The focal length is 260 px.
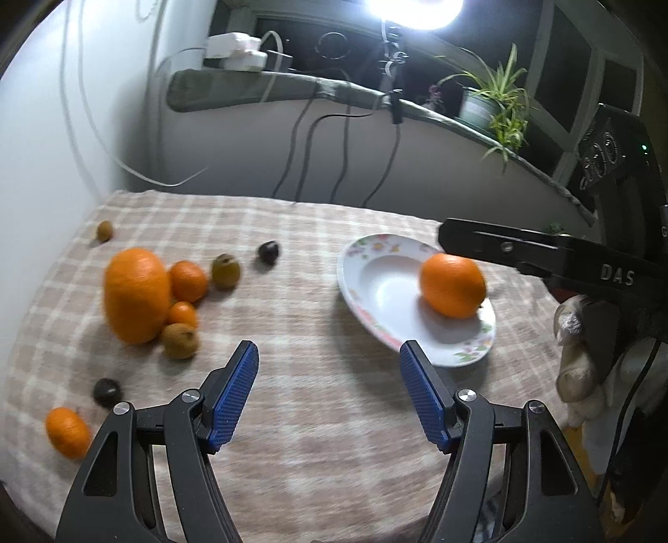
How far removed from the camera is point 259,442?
0.139 meters

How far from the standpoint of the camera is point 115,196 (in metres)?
0.289

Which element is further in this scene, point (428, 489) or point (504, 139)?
point (504, 139)

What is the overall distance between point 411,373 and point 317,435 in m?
0.096

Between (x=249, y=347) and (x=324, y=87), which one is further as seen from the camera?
(x=324, y=87)

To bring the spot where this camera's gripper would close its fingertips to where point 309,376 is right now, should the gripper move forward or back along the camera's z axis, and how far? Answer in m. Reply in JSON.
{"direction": "forward", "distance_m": 0.055}

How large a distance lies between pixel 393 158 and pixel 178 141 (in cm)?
44.6

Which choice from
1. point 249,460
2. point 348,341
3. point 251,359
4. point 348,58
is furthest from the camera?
point 348,58

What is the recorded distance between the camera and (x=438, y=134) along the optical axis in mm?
452

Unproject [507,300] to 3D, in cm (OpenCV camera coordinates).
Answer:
(26.7, 3.4, 31.9)

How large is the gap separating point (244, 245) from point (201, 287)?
8.9cm

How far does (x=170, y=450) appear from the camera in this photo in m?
0.048

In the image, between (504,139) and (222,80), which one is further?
(504,139)

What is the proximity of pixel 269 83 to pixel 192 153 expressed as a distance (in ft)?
0.671

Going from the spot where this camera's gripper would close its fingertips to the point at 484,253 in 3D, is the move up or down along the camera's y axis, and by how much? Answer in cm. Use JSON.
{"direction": "up", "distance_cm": 4.6}

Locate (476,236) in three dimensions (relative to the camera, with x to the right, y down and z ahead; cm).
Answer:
(7.0, -2.0, 10.7)

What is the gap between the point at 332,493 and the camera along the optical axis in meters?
0.122

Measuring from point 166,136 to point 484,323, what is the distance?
0.613 meters

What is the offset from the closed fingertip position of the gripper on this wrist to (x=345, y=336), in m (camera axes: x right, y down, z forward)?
(0.014, 0.017, 0.092)

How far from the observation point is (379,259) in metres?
0.287

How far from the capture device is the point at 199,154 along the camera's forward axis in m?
0.424

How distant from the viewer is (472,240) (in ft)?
0.360

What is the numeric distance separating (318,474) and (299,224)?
28.8 cm

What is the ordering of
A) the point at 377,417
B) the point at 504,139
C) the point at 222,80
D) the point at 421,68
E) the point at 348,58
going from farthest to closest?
the point at 421,68 > the point at 348,58 > the point at 504,139 > the point at 222,80 > the point at 377,417

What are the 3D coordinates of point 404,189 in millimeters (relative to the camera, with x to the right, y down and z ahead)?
(170, -201, 540)

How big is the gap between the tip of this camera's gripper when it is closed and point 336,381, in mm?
73

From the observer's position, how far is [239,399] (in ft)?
0.288
